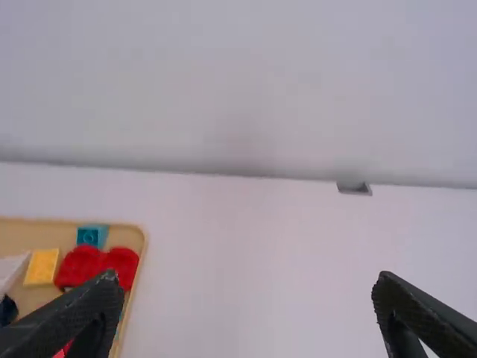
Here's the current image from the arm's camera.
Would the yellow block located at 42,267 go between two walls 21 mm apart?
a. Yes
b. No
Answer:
b
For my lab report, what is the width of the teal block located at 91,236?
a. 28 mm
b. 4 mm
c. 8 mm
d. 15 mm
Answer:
a
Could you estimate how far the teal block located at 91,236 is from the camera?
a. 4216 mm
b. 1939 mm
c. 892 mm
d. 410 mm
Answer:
d
